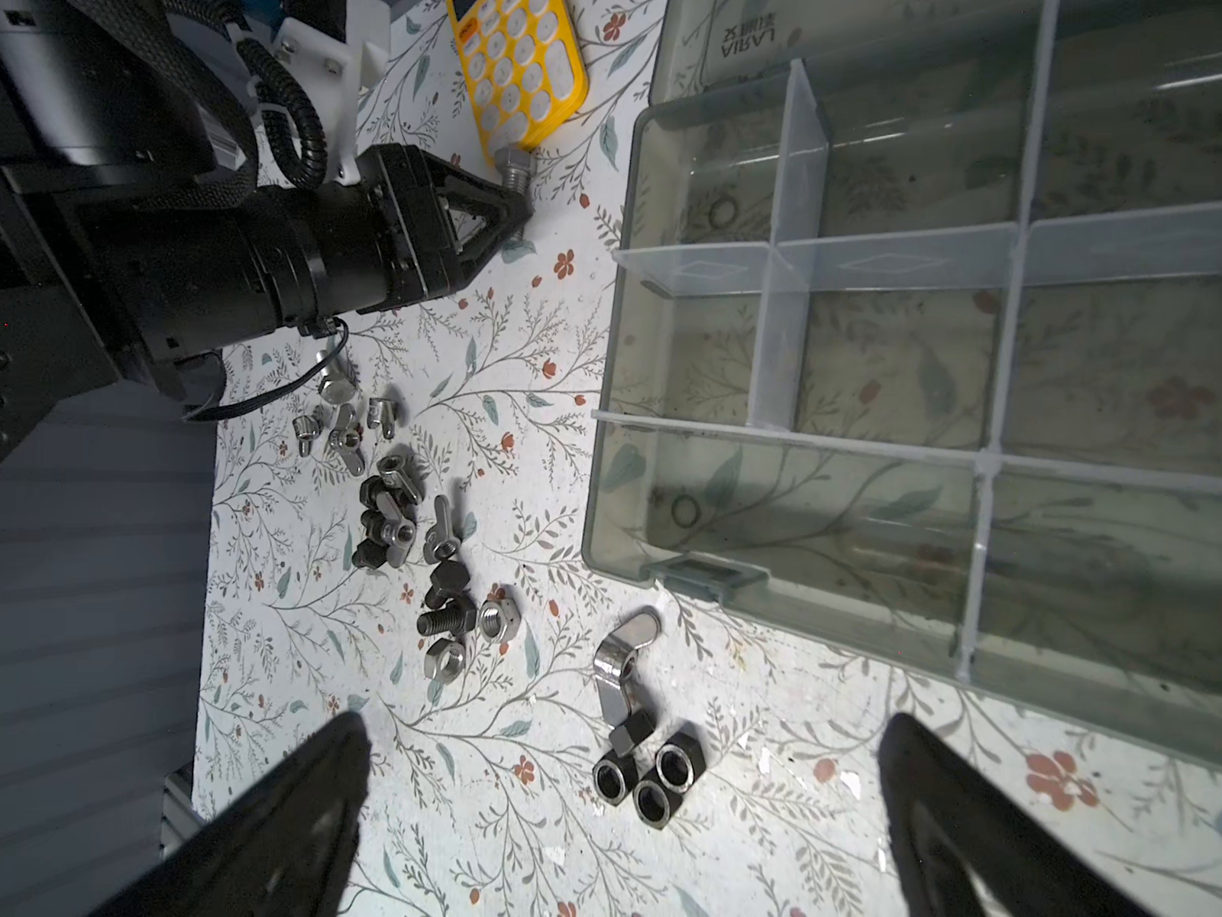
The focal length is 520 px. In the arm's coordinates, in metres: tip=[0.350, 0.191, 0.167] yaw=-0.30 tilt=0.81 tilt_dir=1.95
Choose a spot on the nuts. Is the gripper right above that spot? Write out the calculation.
Nuts: at (658, 801)
Where the gripper would land: (783, 633)
Gap right in the picture: about -0.080 m
Gap up in the picture: about -0.093 m
Picture right, in the arm's axes = (cos(yaw), sin(yaw)) = (cos(-0.30), sin(-0.30)) = (0.955, -0.296)
Picture up, in the arm's axes = (-sin(yaw), cos(yaw)) = (0.296, 0.955)
Move = gap right * picture right + gap up * picture up = -0.080 * (0.955, -0.296) + (-0.093) * (0.296, 0.955) = (-0.104, -0.065) m
Target = tip + move = (0.350, 0.191) + (-0.104, -0.065) = (0.246, 0.126) m
Length of the move = sqrt((-0.104)^2 + (-0.065)^2) = 0.123 m
Lined up (within 0.02 m)? 0.123 >= 0.02, so no
